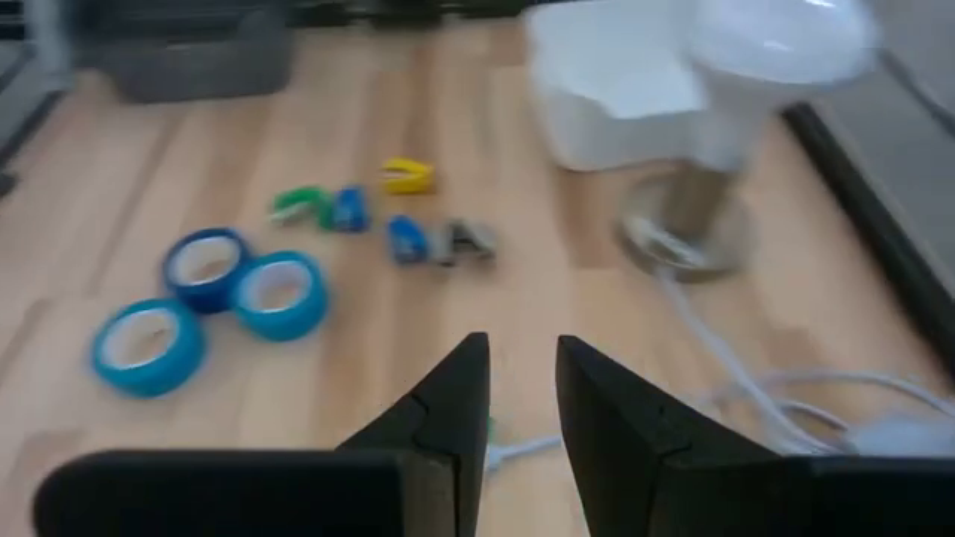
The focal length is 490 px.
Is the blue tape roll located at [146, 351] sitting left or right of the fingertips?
left
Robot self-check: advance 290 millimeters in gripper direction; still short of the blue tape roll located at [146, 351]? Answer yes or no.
no
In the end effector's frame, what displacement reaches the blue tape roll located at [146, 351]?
left: 223 millimeters; down: 101 millimeters; forward: 174 millimeters
